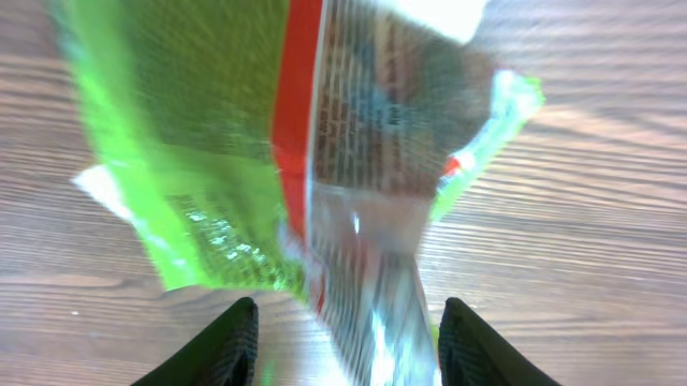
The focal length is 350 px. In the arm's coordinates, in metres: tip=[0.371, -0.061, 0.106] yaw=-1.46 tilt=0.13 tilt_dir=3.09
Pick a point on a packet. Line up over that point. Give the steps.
Packet: pixel (298, 122)
Going straight down, the gripper lands at: (348, 144)
Offset right in the picture ≈ -0.026 m
Offset up in the picture ≈ 0.011 m
Picture right, in the arm's axes = (cos(yaw), sin(yaw)) = (cos(-1.46), sin(-1.46)) = (0.111, -0.994)
Picture up, in the arm's axes = (-sin(yaw), cos(yaw)) = (0.994, 0.111)
Move = offset right × picture right + offset up × picture up = -0.026 × (0.111, -0.994) + 0.011 × (0.994, 0.111) = (0.008, 0.027) m
Goal = tip + move = (0.371, -0.061) + (0.008, 0.027) = (0.379, -0.034) m
Length of the move = √(0.008² + 0.027²) = 0.028 m
Already lined up (within 0.02 m)? 0.028 ≥ 0.02, so no
